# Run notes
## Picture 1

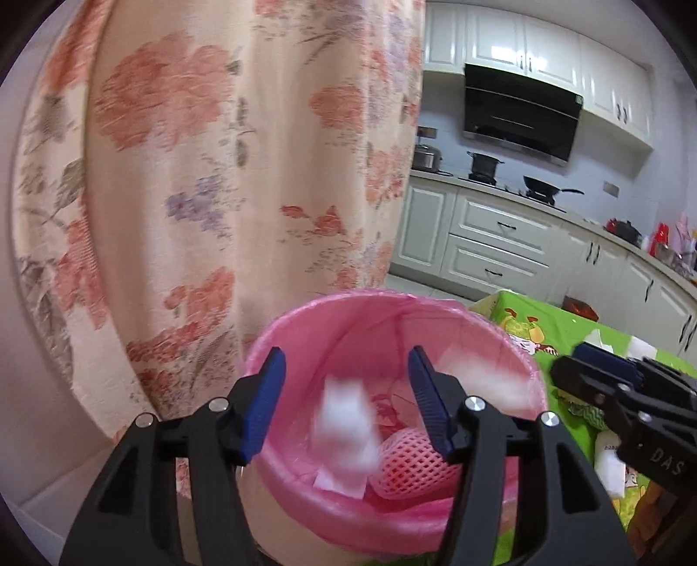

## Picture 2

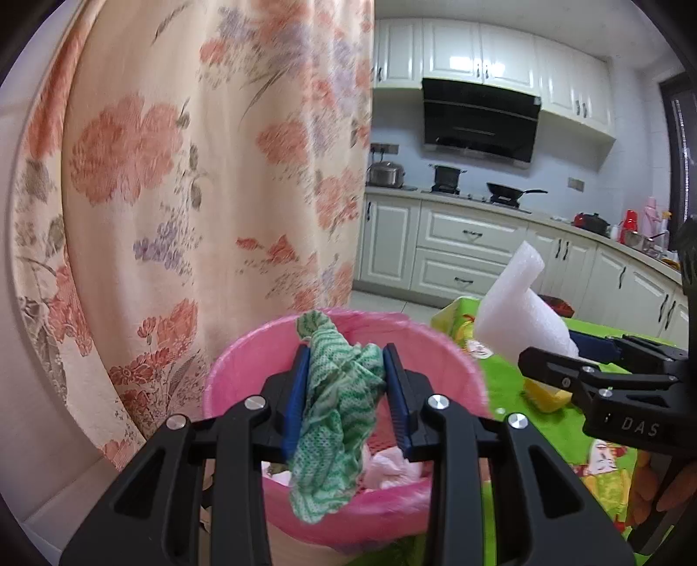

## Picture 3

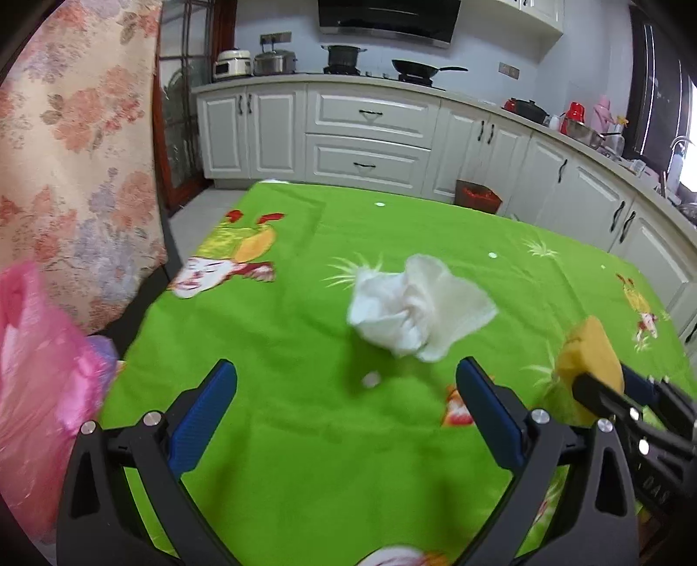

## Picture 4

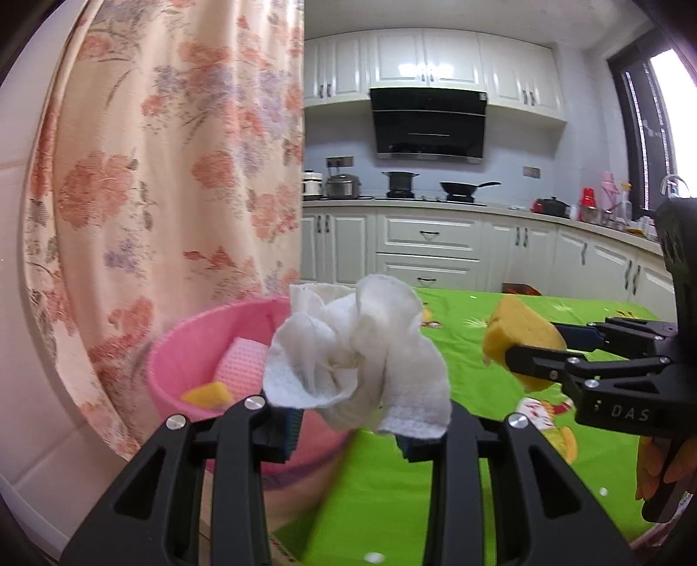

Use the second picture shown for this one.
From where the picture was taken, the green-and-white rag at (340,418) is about 90 mm away.
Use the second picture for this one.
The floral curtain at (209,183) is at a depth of 265 mm.
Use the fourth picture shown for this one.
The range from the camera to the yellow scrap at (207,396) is 232 mm.
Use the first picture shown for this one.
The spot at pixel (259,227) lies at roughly 285 mm from the camera.
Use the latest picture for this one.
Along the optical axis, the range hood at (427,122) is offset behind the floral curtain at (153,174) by 1446 mm.
